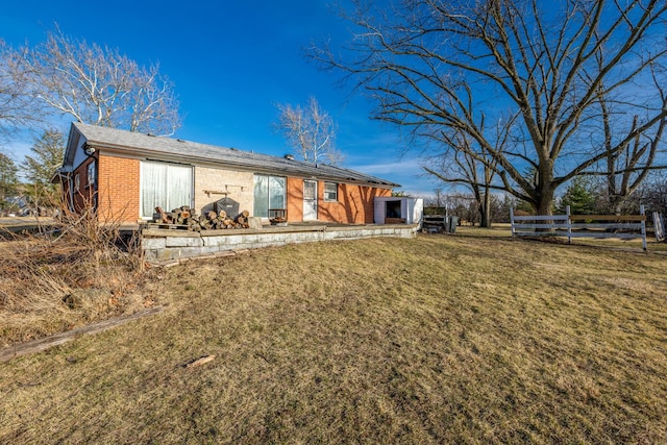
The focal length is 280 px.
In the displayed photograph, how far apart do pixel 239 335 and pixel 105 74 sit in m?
26.7

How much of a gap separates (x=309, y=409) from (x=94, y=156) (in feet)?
32.1

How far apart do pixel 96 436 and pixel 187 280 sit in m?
3.00

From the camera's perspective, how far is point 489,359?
2799mm

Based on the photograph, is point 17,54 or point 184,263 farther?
point 17,54

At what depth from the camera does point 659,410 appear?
82.4 inches

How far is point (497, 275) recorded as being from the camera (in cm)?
603

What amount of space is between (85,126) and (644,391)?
14507mm

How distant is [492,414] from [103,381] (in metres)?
3.08

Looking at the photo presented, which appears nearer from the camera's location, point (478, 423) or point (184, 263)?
point (478, 423)

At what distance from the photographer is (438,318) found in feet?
12.5

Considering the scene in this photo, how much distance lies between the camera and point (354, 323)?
142 inches

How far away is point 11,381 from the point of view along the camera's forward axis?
7.82 feet

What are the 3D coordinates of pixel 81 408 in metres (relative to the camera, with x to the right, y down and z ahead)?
(-1.84, 1.36, 2.08)

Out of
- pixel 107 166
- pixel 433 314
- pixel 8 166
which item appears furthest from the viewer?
pixel 8 166

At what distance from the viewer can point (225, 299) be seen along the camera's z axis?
4.16 meters

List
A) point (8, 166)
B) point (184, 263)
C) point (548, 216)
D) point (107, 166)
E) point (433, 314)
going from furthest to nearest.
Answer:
point (8, 166) → point (548, 216) → point (107, 166) → point (184, 263) → point (433, 314)

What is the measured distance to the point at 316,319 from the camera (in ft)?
12.2

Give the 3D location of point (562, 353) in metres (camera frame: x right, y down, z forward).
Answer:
(2.35, 1.35, 2.93)

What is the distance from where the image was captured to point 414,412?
2.05 meters

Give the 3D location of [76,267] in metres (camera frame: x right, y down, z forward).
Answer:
(-3.81, 0.66, 4.22)

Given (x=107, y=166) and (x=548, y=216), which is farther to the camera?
(x=548, y=216)

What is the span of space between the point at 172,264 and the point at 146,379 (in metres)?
3.21
